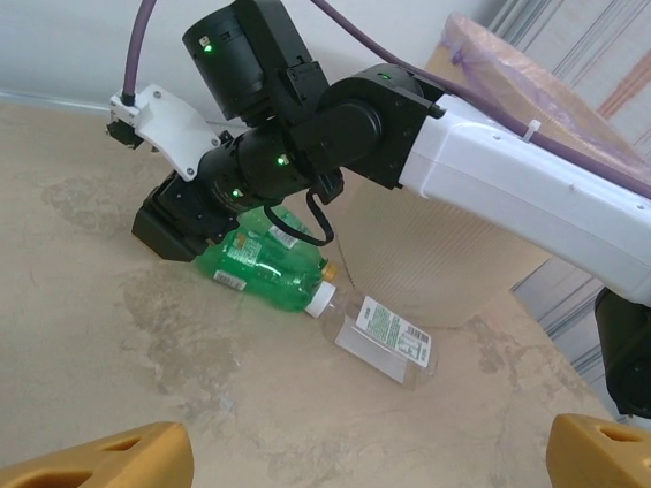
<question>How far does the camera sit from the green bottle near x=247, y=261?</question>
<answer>17.2 inches.</answer>
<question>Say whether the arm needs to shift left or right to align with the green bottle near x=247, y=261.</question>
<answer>Left.</answer>
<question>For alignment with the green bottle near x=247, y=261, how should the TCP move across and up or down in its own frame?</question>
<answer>Left by 4.5 inches, down by 4.3 inches.</answer>
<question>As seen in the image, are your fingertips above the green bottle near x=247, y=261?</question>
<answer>No.</answer>
